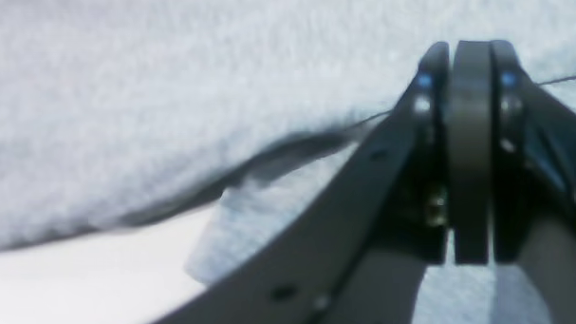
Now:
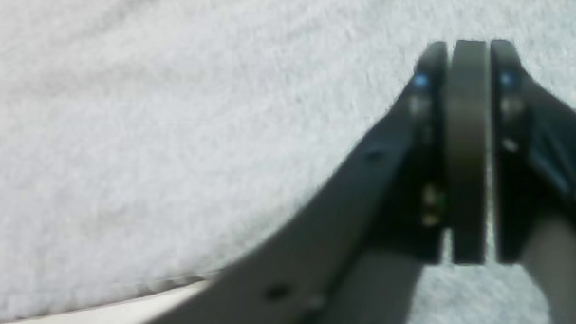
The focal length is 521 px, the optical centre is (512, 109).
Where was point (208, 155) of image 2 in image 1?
[112, 94]
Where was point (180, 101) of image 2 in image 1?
[81, 34]
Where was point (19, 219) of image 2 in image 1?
out of view
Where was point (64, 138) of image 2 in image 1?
out of view
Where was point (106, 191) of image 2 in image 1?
out of view
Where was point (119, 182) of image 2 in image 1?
out of view
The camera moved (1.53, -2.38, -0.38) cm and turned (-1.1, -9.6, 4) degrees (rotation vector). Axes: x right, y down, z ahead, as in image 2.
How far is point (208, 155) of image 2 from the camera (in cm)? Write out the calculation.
Same point in image 1: (112, 94)
Lens distortion: small
With the camera's turn undone = (112, 94) rotated by (1.1, 9.6, -4) degrees = (235, 108)
Disparity in y = 108 - 155 = -47 px
Pixels from centre = 108 - 109 = -1 px
Depth = (focal length · move down - pixels from centre · move ahead) / disparity = (521 · (-2.38) - (-1) · (-0.38)) / (-47) = (-1239.98 - 0.38) / (-47) = -1240.36 / (-47) = 26.4 cm
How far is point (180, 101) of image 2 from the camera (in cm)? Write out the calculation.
Same point in image 1: (81, 34)
Lens distortion: small
With the camera's turn undone = (81, 34) rotated by (1.1, 9.6, -4) degrees = (207, 57)
Disparity in y = 57 - 101 = -44 px
Pixels from centre = 57 - 109 = -52 px
Depth = (focal length · move down - pixels from centre · move ahead) / disparity = (521 · (-2.38) - (-52) · (-0.38)) / (-44) = (-1239.98 - 19.76) / (-44) = -1259.74 / (-44) = 28.6 cm
